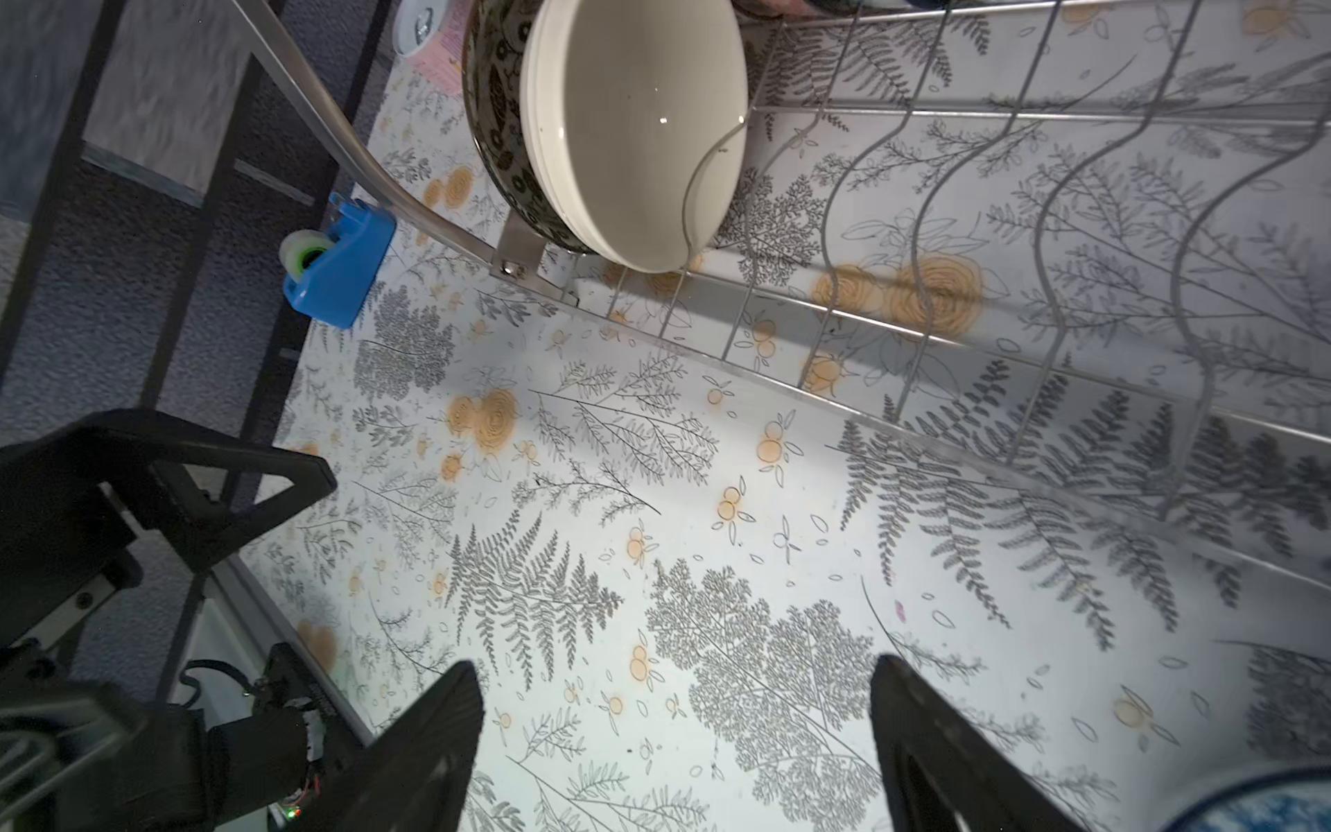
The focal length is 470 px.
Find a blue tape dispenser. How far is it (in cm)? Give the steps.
Pixel: (337, 266)
Endpoints: (303, 314), (356, 200)
Apparent size = √((356 - 303)² + (314 - 200)²) = 126 px
Actual size ≈ 11.5 cm
Distance from the camera = focal length × actual size / apparent size = 470 × 11.5 / 126 = 42.9 cm
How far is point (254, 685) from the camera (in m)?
0.434
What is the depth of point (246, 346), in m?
0.535
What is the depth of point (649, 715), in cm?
24.8
